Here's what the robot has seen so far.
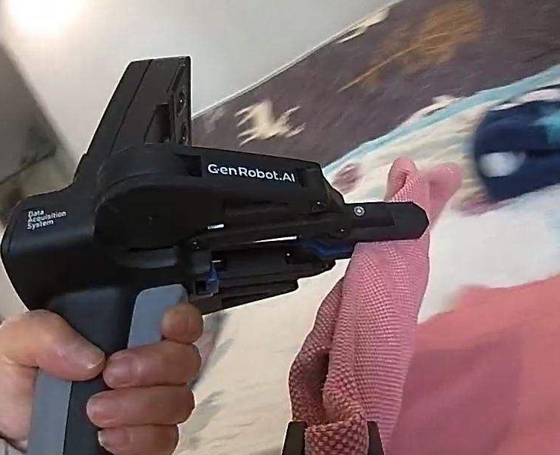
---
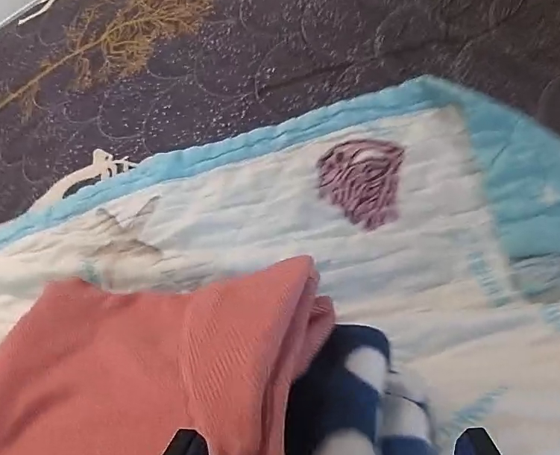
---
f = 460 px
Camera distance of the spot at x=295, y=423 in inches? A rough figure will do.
Roughly 6 inches.
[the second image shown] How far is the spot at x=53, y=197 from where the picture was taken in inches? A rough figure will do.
Roughly 22 inches.
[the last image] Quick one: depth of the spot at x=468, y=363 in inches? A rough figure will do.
Roughly 11 inches.
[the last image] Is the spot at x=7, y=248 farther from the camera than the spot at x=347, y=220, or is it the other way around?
The spot at x=7, y=248.
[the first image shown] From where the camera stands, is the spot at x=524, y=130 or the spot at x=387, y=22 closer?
The spot at x=524, y=130.
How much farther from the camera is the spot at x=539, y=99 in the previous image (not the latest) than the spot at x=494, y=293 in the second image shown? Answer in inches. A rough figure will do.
4 inches.
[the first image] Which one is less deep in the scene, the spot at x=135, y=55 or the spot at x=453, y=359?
The spot at x=453, y=359.
